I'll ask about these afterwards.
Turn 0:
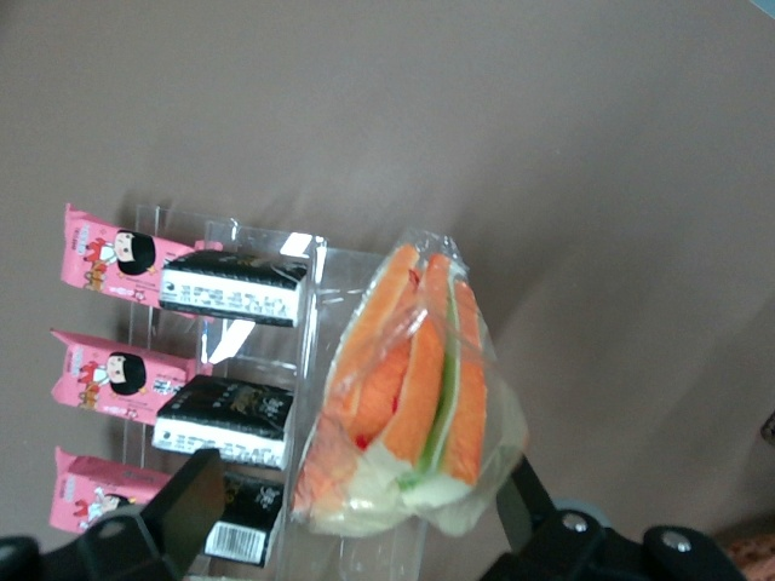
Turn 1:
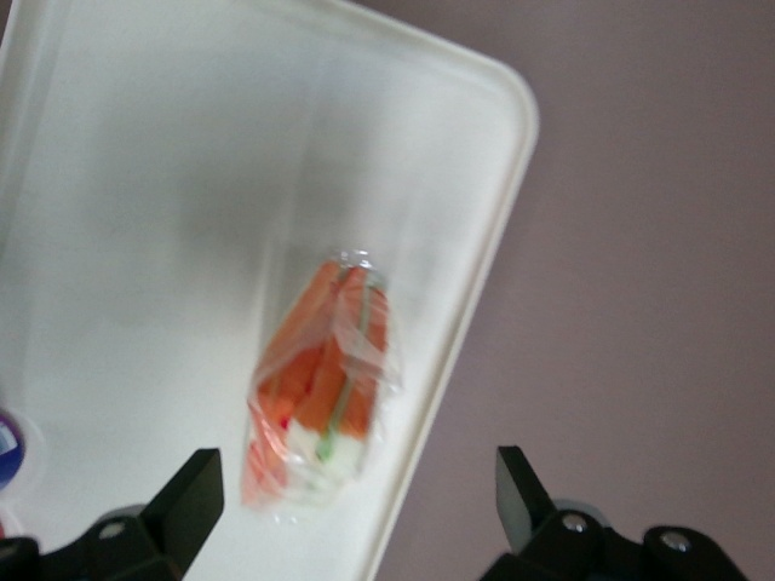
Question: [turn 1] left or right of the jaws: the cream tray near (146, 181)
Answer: left

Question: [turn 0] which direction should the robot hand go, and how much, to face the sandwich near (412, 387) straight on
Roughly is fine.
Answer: 2 cm to the right; 2 cm up

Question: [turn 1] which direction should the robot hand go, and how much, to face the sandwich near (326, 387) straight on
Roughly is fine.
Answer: 2 cm to the left; 1 cm up

